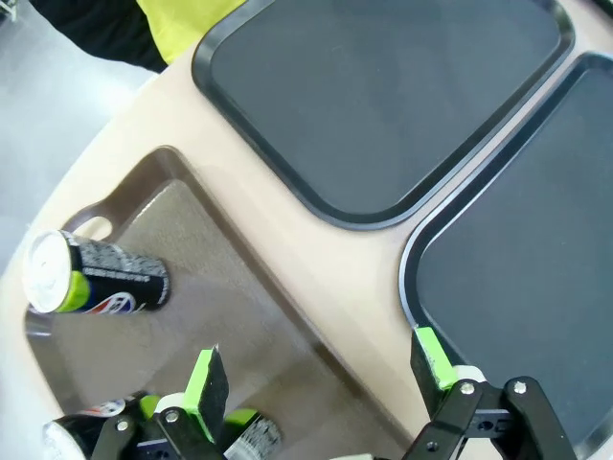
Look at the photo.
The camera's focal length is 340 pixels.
Distance (the brown tray near (192, 220), the drinks near (97, 278)) (metres): 0.105
Distance (the point at (135, 302), the point at (508, 246)) (metres): 0.282
Distance (the point at (215, 195), the point at (489, 426)) (metres): 0.253
